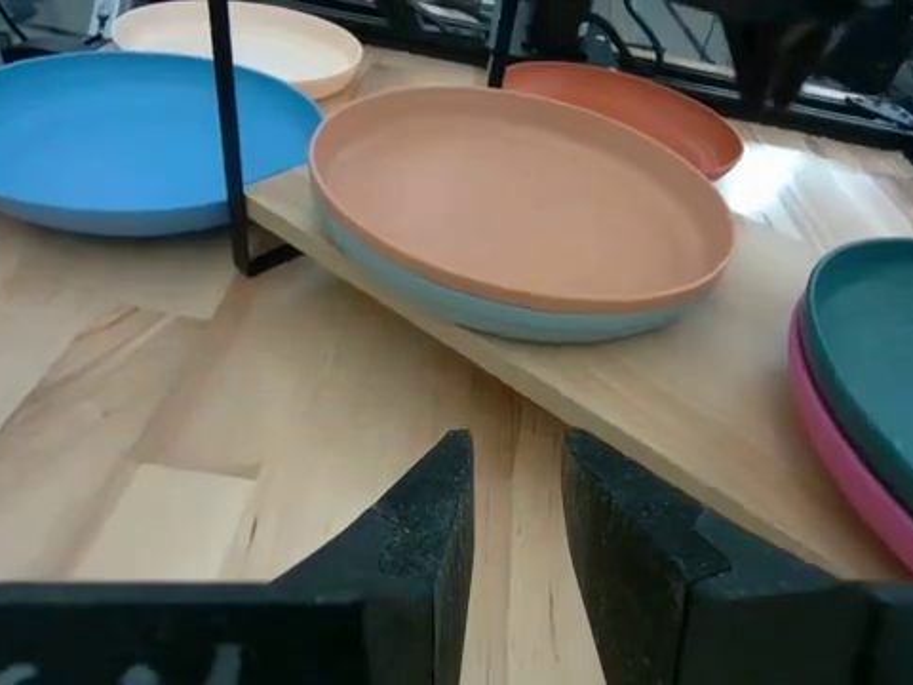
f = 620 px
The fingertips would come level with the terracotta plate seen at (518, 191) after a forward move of eight inches.
